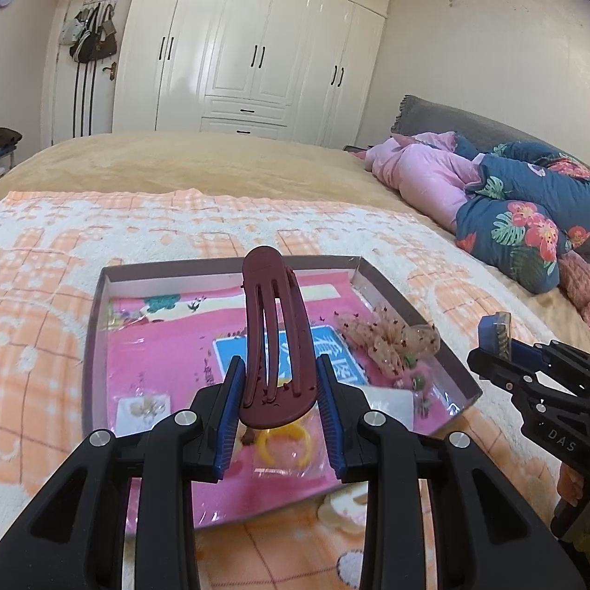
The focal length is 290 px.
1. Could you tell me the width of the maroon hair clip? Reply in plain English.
The maroon hair clip is approximately 2.9 cm in width.
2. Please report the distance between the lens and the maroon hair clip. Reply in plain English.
The camera sees the maroon hair clip at a depth of 10.5 cm.
